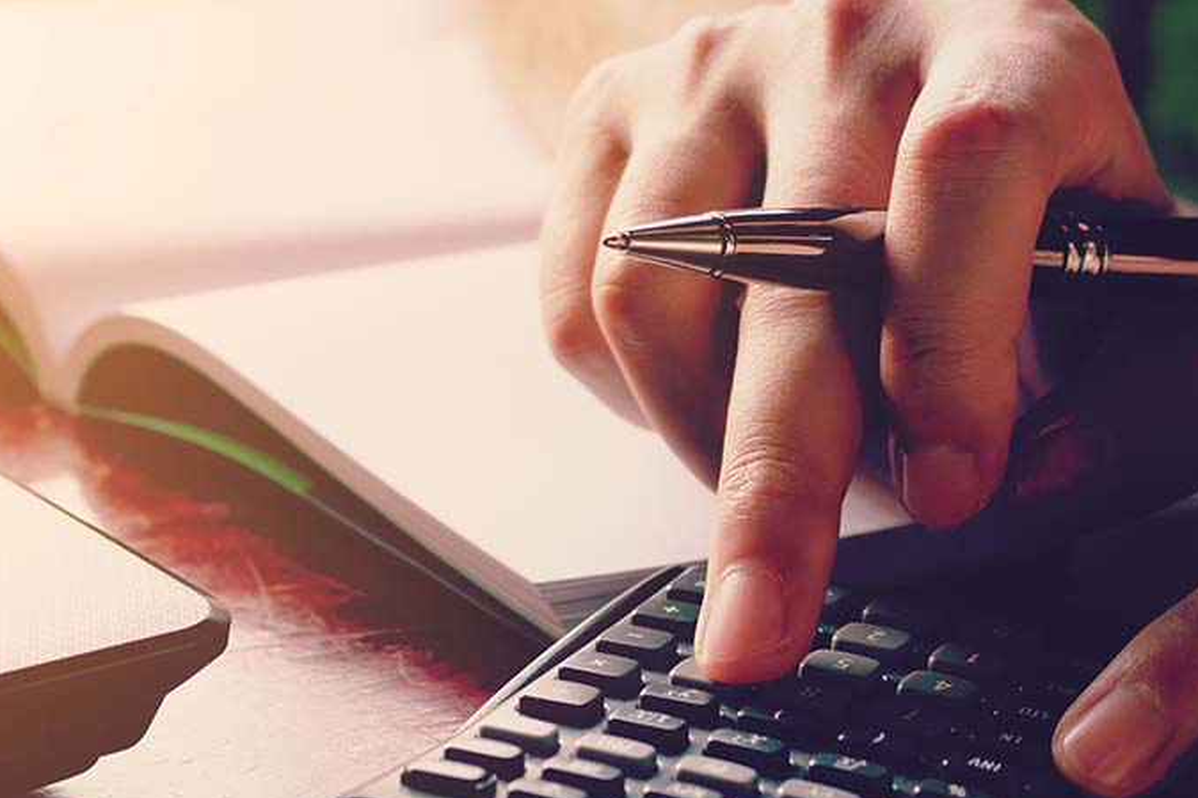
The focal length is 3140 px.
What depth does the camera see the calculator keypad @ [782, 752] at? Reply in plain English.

The range from the camera to the calculator keypad @ [782, 752] is 342 mm.

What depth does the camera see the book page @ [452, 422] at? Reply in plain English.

The range from the camera to the book page @ [452, 422] is 478 mm.

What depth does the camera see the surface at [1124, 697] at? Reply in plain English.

The range from the camera to the surface at [1124, 697] is 346 mm.

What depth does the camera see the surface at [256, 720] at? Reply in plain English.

The range from the camera to the surface at [256, 720] is 397 mm.

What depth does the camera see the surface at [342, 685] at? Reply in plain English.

The range from the camera to the surface at [342, 685] is 409 mm.

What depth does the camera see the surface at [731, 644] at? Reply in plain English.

The range from the camera to the surface at [731, 644] is 360 mm.

